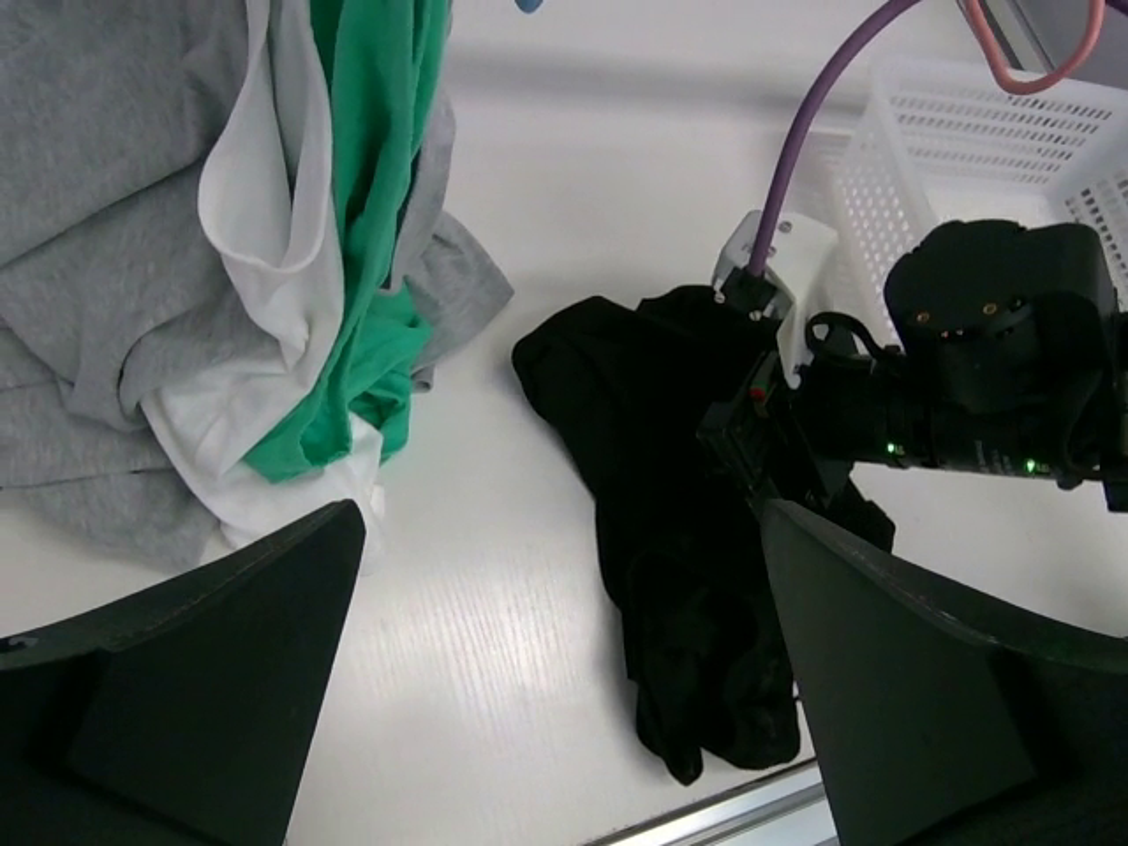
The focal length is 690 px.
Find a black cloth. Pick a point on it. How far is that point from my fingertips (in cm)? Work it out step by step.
Where the fingertips would meet: pixel (560, 514), depth ≈ 14.9 cm
Black cloth: pixel (624, 379), depth ≈ 41.1 cm
Forward = object depth - fingertip depth = 41.1 - 14.9 = 26.2 cm
Right of the fingertips ≈ 3.5 cm
Down from the fingertips ≈ -4.9 cm
Distance = √(forward² + right² + down²) = √(26.2² + 3.5² + (-4.9)²) = 26.9 cm
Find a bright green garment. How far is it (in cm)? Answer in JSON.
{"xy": [378, 44], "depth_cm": 18.4}
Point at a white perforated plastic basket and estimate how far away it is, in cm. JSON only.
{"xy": [945, 148], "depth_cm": 60.9}
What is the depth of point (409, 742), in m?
0.355
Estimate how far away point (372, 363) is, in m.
0.357
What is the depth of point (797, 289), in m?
0.320
